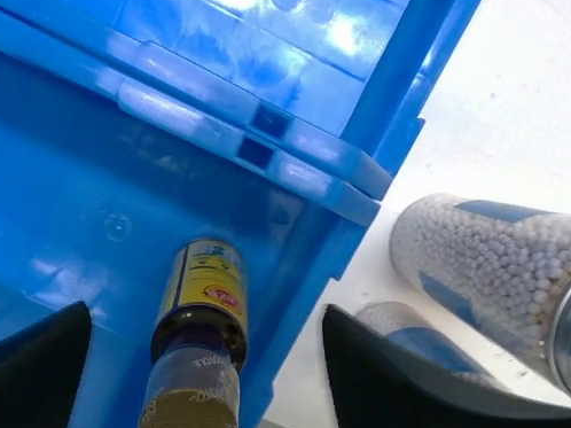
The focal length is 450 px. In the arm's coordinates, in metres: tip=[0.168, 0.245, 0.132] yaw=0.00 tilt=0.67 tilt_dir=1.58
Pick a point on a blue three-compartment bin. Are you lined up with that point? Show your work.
Blue three-compartment bin: at (56, 132)
Where the gripper would land if lowered straight down: (208, 295)
Offset right in the picture ≈ -0.090 m
Offset up in the picture ≈ 0.066 m
Picture right, in the arm's axes = (cos(yaw), sin(yaw)) = (cos(0.00), sin(0.00)) = (1.000, 0.000)
Picture up, in the arm's axes = (-sin(yaw), cos(yaw)) = (0.000, 1.000)
Move = offset right · picture right + offset up · picture up = -0.090 · (1.000, 0.000) + 0.066 · (0.000, 1.000) = (-0.090, 0.066) m
Target = tip + move = (0.168, 0.245) + (-0.090, 0.066) = (0.078, 0.311) m
Length of the move = √((-0.090)² + 0.066²) = 0.112 m
Lined up (within 0.02 m)? 0.112 ≥ 0.02, so no
